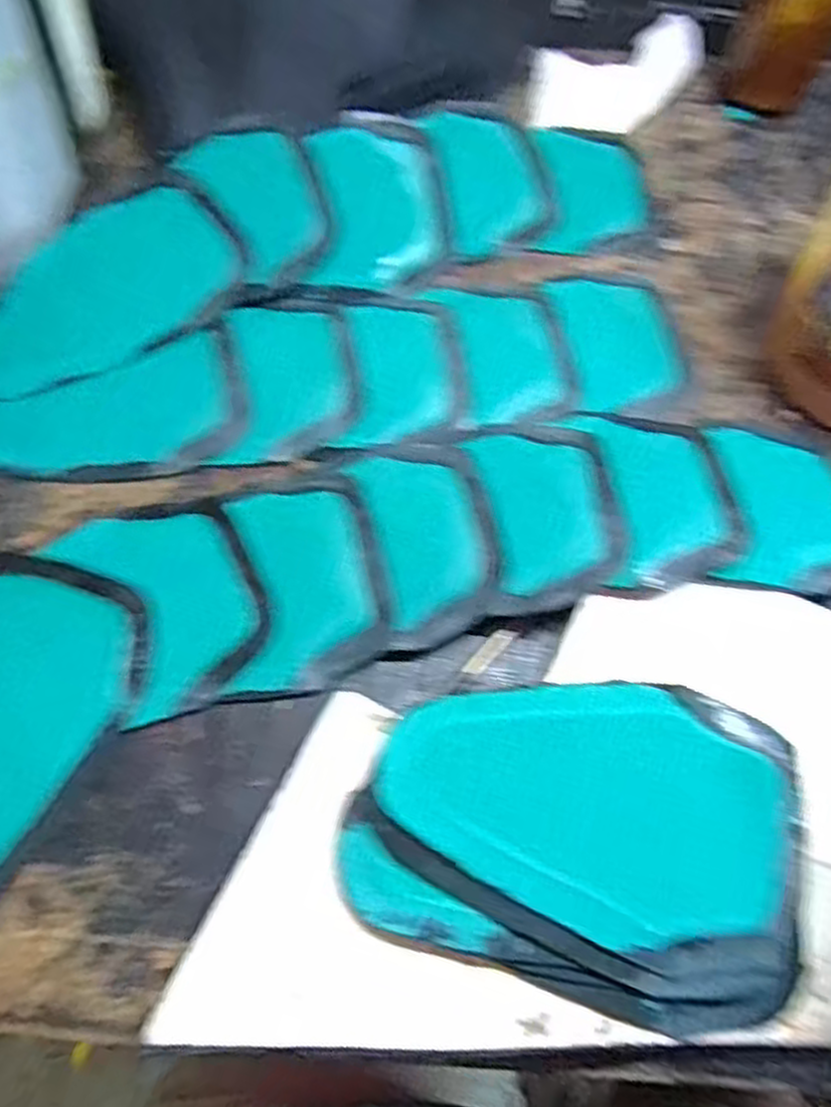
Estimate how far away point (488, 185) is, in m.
0.470
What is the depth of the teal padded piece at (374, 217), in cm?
45.7
